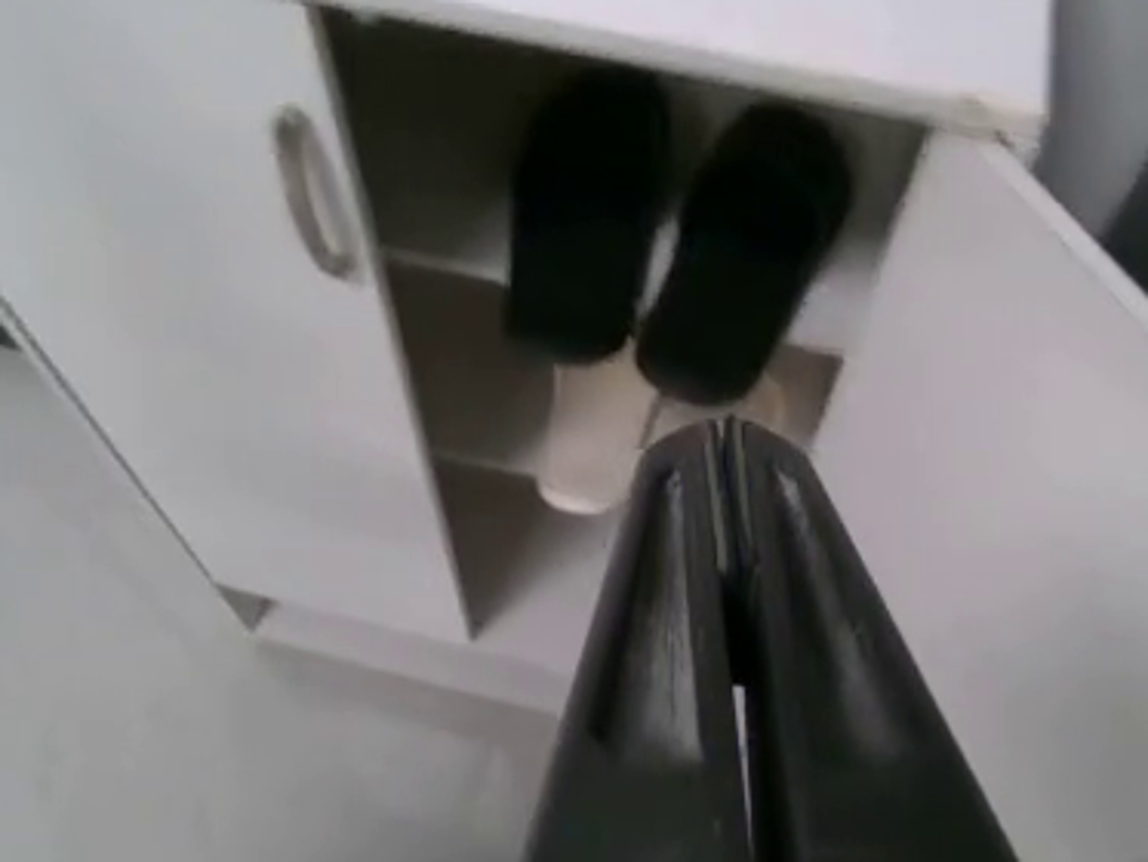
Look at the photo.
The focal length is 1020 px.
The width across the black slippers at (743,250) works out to 9 cm.
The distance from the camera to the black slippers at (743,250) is 66 cm.
